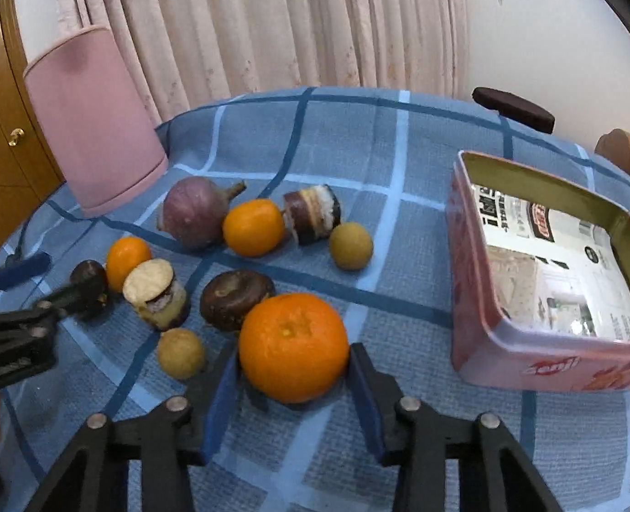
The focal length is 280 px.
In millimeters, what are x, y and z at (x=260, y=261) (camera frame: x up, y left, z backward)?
(-3, 35, -179)

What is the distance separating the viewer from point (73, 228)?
256mm

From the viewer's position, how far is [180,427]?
0.060 m

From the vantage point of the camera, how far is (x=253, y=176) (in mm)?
261

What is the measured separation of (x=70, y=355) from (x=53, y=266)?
152 mm

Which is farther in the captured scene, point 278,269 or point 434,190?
point 434,190

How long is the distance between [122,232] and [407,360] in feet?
0.847

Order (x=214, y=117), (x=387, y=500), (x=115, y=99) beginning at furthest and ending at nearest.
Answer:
(x=214, y=117)
(x=115, y=99)
(x=387, y=500)

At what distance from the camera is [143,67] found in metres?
0.627

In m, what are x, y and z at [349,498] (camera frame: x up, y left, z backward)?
(-0.094, -0.016, -0.079)

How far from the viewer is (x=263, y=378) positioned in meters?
0.096

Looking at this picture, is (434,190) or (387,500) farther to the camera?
(434,190)

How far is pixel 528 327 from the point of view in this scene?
0.252 ft

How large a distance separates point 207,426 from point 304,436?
5.3 cm

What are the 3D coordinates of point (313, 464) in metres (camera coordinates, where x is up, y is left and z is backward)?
(-0.084, -0.001, -0.091)

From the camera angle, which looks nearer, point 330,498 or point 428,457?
point 428,457

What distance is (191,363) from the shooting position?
0.113m

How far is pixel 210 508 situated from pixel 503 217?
260mm

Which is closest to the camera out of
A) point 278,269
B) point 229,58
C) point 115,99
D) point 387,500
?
point 387,500

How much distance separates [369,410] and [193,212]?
5.94 inches

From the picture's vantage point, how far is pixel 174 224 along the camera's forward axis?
0.169m

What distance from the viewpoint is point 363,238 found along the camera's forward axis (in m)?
0.158

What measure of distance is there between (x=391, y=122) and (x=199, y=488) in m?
0.302
